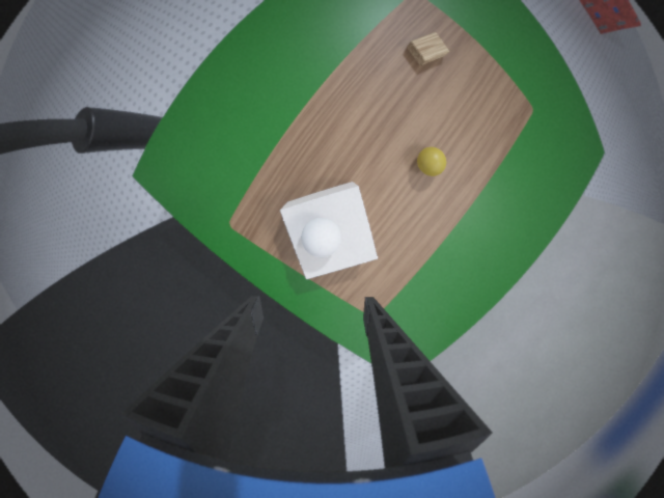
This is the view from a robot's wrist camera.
Q: The block at pixel (427, 49) is to the right of the end effector, true? Return a boolean.
A: true
Q: What planar nudge makes the fingers point straight at the ball at pixel (432, 161)? (Unit: centimeters)
A: 13.7 cm to the right / 7.4 cm up
Q: Which ways, and how much each, should the gripper shift so its fingertips land on the box at pixel (348, 221)? (Unit: centimeters)
A: 3.0 cm to the right / 0.0 cm up / 16.2 cm forward
Q: Say how the jaws should travel, in their own frame, to arrive at the point at (355, 42). (Unit: centimeters)
A: 4.4 cm to the right / 24.3 cm up / 23.1 cm forward
Q: How far ahead of your fingertips is the block at pixel (427, 49), counting only the way the gripper faces? (Unit: centimeters)
A: ~21.0 cm
Q: how do i move the hand so it points straight at the point at (486, 178), left/right and up/down
(Unit: centimeters)
A: 25.3 cm to the right / 5.7 cm up
